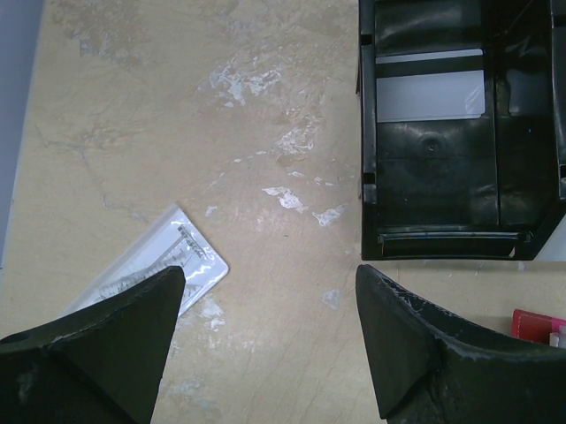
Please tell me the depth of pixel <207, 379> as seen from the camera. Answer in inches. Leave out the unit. 12.3
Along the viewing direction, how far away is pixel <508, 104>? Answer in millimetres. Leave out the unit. 255
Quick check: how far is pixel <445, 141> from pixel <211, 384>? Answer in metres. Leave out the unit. 0.293
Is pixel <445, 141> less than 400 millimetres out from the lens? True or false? true
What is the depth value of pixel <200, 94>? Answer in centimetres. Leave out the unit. 32.2
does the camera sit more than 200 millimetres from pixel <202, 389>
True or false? true
